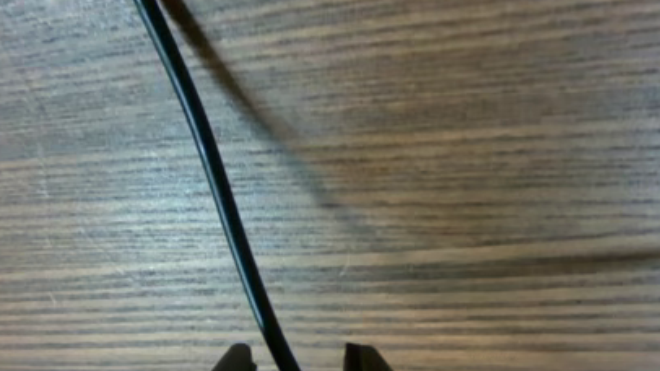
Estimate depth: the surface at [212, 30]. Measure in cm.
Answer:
I'd estimate 9.1 centimeters.
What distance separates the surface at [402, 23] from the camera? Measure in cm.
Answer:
8.4 centimeters, roughly.
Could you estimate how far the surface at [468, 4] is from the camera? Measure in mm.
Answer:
Approximately 80 millimeters.
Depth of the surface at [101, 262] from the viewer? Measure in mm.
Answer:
That's 132 millimeters.
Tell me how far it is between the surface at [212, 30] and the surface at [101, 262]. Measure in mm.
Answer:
That's roughly 73 millimeters.
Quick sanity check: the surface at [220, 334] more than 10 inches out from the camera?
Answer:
Nope
